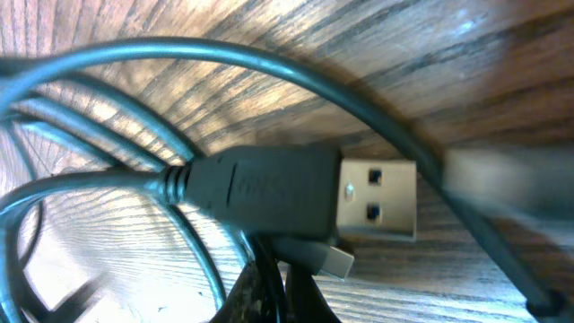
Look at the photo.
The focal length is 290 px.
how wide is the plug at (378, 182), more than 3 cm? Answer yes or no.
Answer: no
